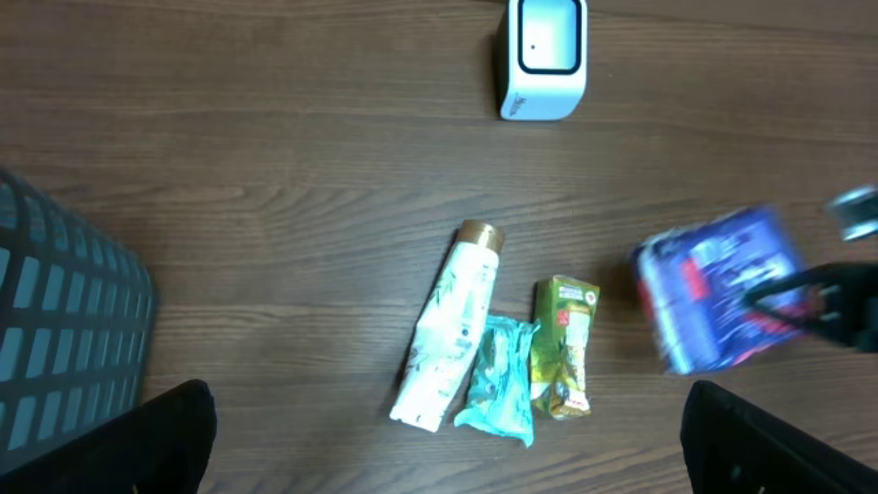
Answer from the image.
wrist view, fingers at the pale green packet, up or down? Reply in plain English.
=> For the jaws to point directly at the pale green packet, the camera frame direction is down.
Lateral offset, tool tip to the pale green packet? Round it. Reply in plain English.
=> Seen from the wrist camera, the pale green packet is offset from the fingertips by 0.05 metres to the right.
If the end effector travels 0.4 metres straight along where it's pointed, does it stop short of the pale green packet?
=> No.
